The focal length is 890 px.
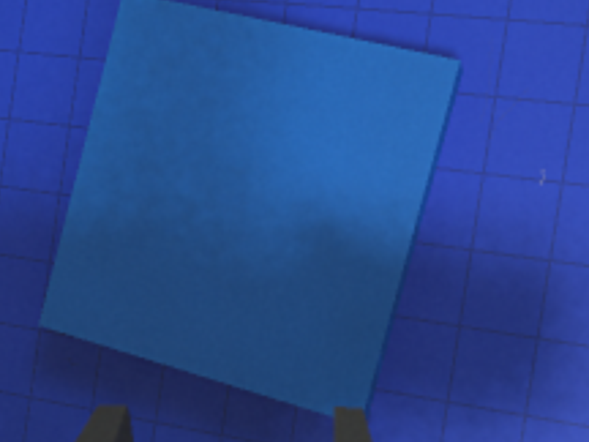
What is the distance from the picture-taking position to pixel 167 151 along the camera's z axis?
7.74 inches

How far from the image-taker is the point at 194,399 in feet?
0.64

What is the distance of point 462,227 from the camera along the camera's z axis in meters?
0.18

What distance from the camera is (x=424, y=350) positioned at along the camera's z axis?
0.18 meters
